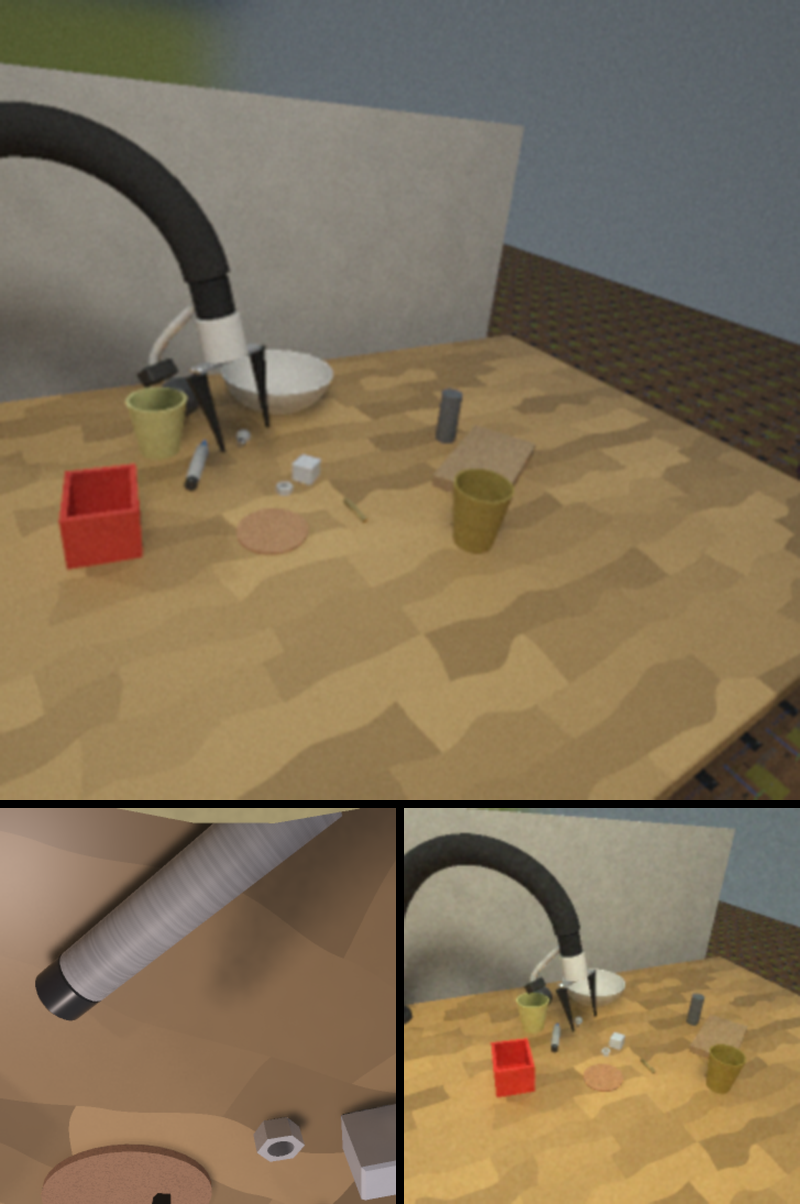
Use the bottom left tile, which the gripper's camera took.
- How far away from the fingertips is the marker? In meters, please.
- 0.089 m
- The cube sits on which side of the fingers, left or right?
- Right
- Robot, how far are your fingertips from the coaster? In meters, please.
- 0.125 m
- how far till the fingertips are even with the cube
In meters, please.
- 0.056 m
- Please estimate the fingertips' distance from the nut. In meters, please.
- 0.078 m
